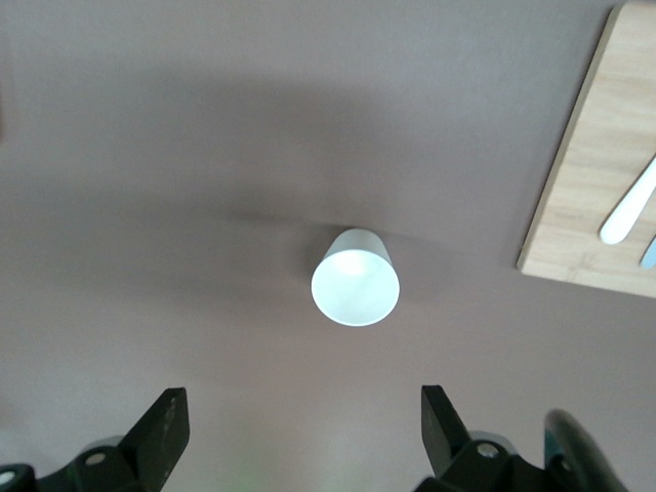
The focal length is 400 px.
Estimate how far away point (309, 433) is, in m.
0.525
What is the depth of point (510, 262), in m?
0.406
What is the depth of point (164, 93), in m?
0.376
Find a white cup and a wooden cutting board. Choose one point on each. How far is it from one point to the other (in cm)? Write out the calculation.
White cup: at (365, 296), depth ≈ 37.6 cm
Wooden cutting board: at (607, 149), depth ≈ 34.6 cm
Offset in the image plane ≈ 24.9 cm
Depth offset = 37.6 − 34.6 = 3.0 cm
Distance = √(offset in the image plane² + depth offset²) = √(24.9² + 3.0²) = 25.1 cm
